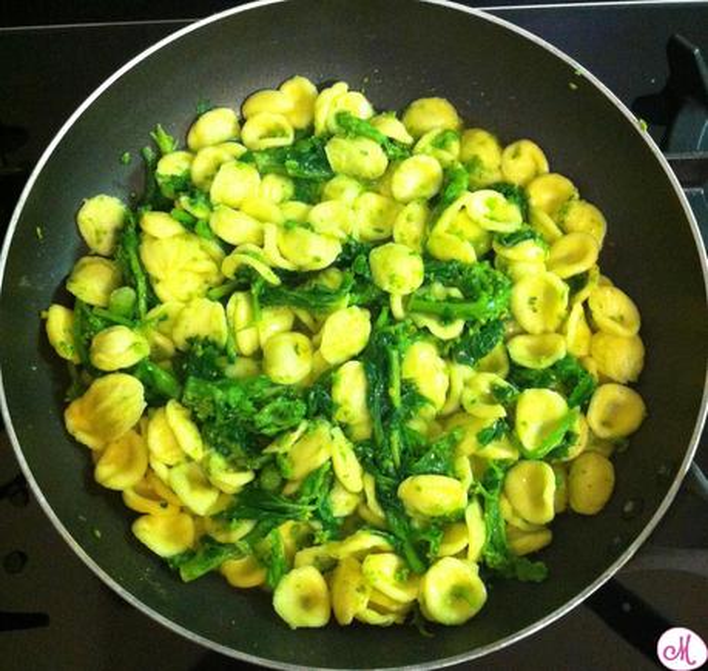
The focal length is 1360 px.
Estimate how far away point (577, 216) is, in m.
0.59
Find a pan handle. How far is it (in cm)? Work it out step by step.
Pixel: (630, 617)
Opposite edges: (599, 590), (656, 640)
Apparent span = √((656 − 599)² + (640 − 590)²) = 76 px
Real span ≈ 3.1 cm
Depth = focal length × real span ÷ apparent span = 1360 × 3.1 ÷ 76 = 55.5 cm
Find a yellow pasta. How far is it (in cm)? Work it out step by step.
Pixel: (101, 222)
Opposite edges: (97, 253), (104, 195)
Apparent span = √((104 − 97)² + (253 − 195)²) = 58 px
Real span ≈ 2.6 cm
Depth = focal length × real span ÷ apparent span = 1360 × 2.6 ÷ 58 = 61.0 cm
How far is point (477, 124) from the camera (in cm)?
62.1
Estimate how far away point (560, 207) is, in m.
0.59
